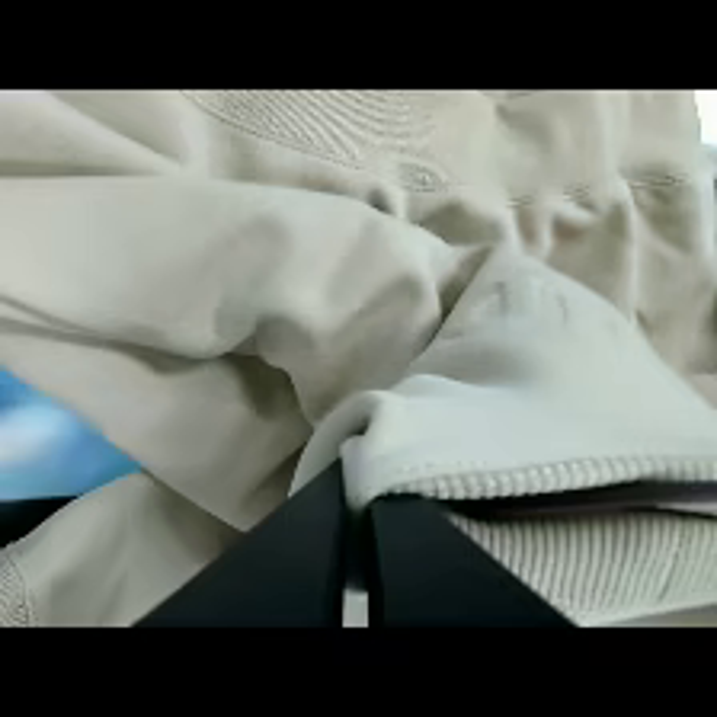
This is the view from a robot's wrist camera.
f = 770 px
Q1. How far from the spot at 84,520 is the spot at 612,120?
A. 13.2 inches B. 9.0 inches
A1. A

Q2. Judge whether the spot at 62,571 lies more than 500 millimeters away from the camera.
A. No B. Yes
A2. A

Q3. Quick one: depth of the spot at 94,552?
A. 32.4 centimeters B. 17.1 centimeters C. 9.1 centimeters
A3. A

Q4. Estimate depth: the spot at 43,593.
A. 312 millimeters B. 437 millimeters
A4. A

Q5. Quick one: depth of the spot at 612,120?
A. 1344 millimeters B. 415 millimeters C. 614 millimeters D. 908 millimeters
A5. B

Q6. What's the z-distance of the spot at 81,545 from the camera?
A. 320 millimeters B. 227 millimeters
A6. A

